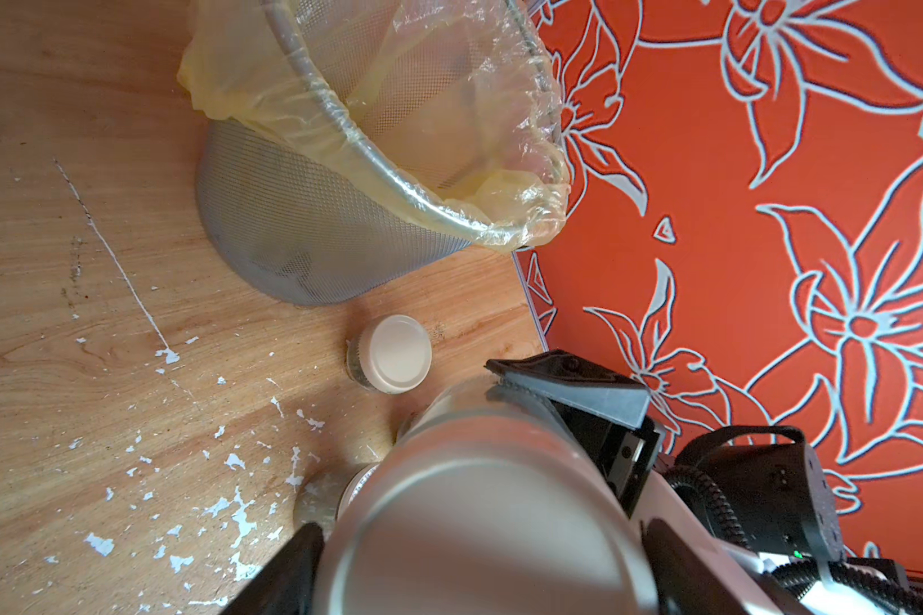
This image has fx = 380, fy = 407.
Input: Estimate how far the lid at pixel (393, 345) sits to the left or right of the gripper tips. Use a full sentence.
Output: Compared with the fingertips, the lid at pixel (393, 345) sits off to the side by 4 in to the left.
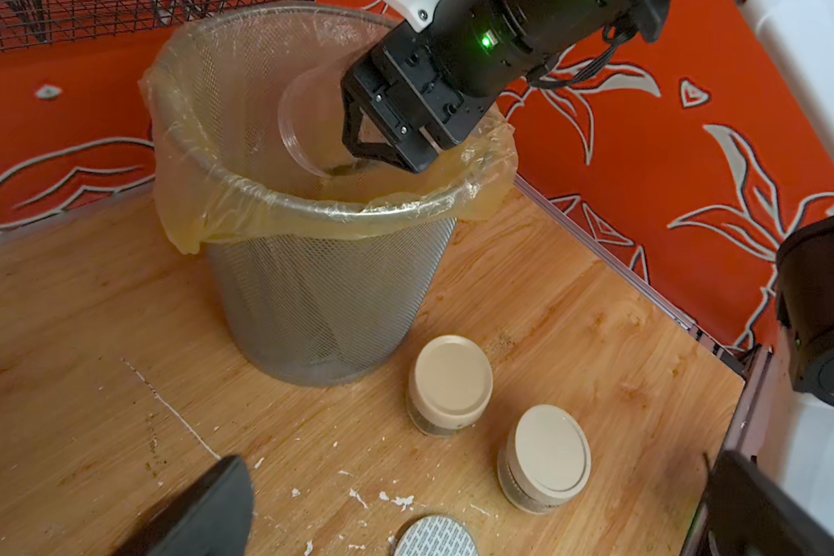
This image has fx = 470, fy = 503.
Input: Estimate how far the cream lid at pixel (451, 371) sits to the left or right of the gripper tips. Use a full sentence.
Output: Compared with the fingertips, the cream lid at pixel (451, 371) sits off to the side by 1 in to the left.
